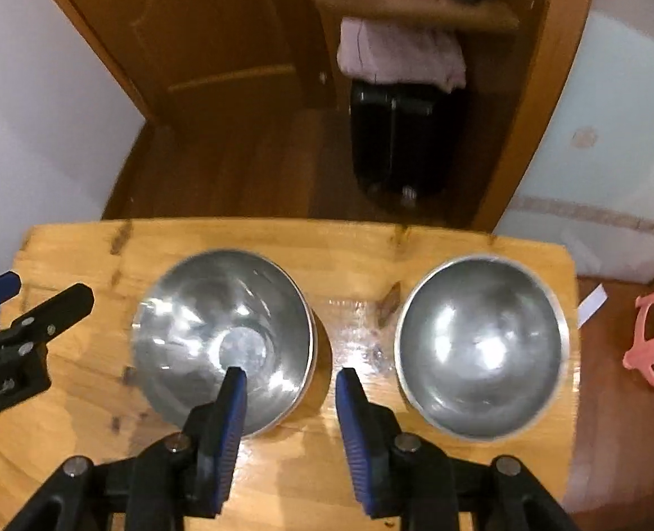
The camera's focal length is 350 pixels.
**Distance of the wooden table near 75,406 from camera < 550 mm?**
Yes

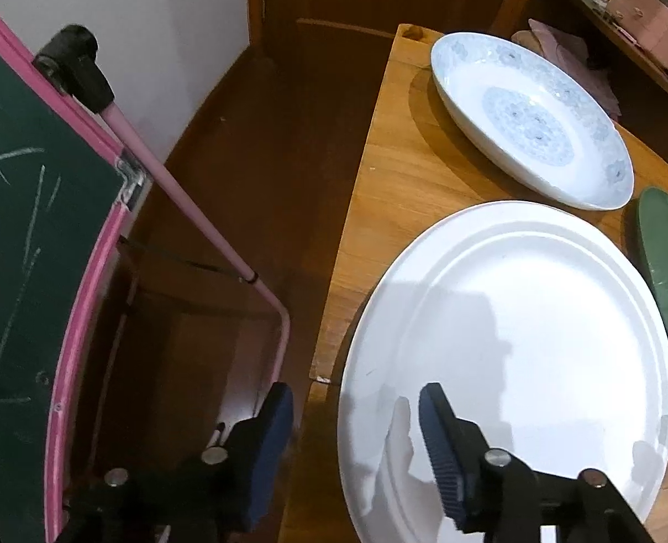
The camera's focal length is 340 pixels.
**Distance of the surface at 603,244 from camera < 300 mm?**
Yes

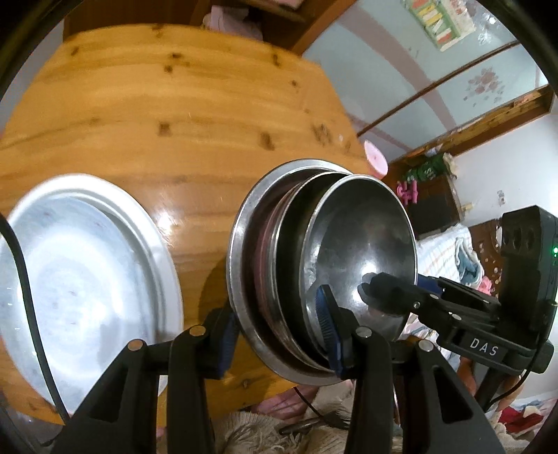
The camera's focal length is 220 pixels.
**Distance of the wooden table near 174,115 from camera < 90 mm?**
No

